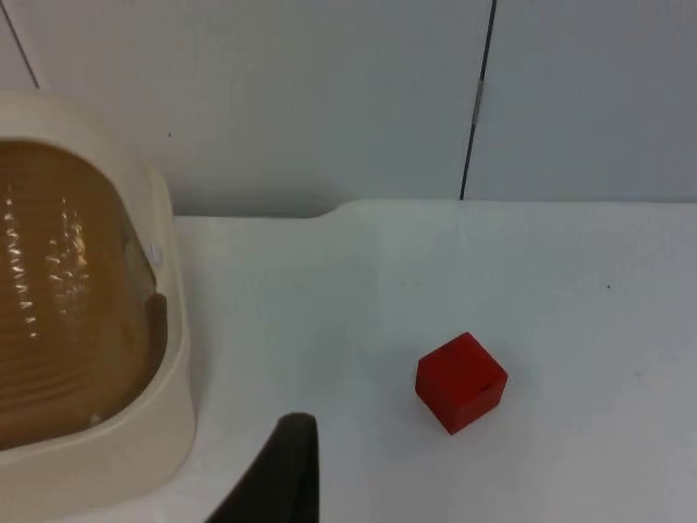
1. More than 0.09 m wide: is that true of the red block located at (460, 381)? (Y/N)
N
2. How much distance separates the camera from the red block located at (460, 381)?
Around 511 mm.
